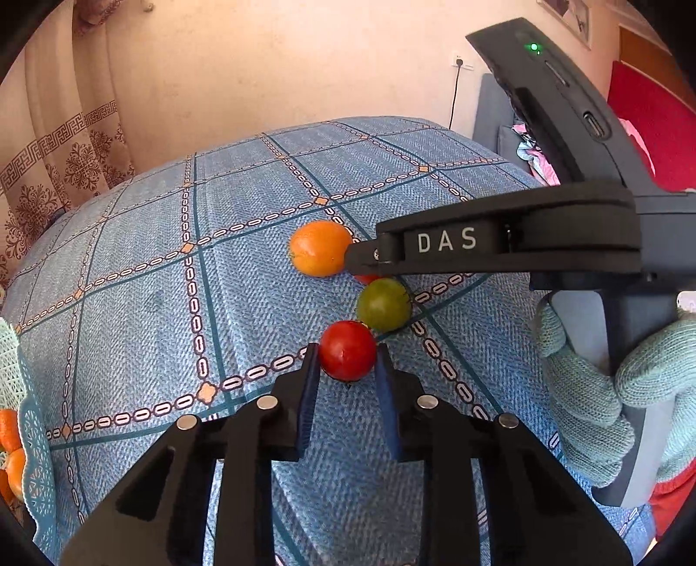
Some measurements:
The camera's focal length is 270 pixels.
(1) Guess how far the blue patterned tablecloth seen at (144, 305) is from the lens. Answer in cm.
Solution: roughly 15.8 cm
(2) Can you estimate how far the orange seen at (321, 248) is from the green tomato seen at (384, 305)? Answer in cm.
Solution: roughly 5.3 cm
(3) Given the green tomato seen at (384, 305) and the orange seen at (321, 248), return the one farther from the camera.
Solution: the orange
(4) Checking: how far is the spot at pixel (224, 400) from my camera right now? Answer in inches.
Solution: roughly 4.8 in
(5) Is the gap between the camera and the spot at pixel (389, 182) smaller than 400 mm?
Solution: yep
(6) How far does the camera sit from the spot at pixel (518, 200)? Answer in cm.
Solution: roughly 5.1 cm
